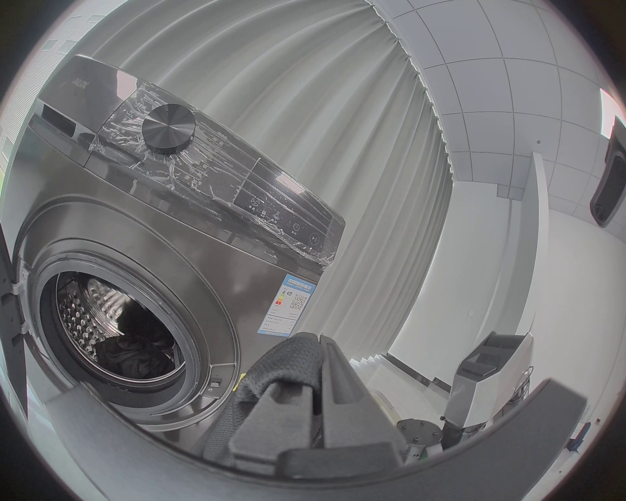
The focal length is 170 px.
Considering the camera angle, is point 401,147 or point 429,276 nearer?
point 401,147

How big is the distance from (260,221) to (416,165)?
1498 millimetres

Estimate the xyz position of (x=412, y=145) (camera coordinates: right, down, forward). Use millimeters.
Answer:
(800, -840, 1102)

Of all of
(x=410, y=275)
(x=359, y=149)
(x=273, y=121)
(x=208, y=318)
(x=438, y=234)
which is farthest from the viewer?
(x=438, y=234)

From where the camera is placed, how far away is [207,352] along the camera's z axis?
21.7cm

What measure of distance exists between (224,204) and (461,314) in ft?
8.225

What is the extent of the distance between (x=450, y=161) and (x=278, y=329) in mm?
2958

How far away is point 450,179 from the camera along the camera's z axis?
1955mm

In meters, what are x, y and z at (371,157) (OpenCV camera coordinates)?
(0.364, -0.568, 0.928)

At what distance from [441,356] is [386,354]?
707 millimetres

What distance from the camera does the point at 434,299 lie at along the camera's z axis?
6.038 ft

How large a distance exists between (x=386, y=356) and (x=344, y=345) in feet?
4.041

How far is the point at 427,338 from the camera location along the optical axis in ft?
5.663

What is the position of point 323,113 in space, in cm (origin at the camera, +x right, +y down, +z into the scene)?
(5.1, -62.9, 65.2)

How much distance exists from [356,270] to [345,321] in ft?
1.253

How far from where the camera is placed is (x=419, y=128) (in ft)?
3.718

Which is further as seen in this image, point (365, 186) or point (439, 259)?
point (439, 259)

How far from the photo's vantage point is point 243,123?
556 millimetres

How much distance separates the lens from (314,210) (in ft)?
0.840

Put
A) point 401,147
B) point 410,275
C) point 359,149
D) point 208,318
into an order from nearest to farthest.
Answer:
point 208,318 < point 359,149 < point 401,147 < point 410,275

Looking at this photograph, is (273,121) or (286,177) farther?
(273,121)

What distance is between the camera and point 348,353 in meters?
1.299

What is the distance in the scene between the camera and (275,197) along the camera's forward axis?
21.4cm
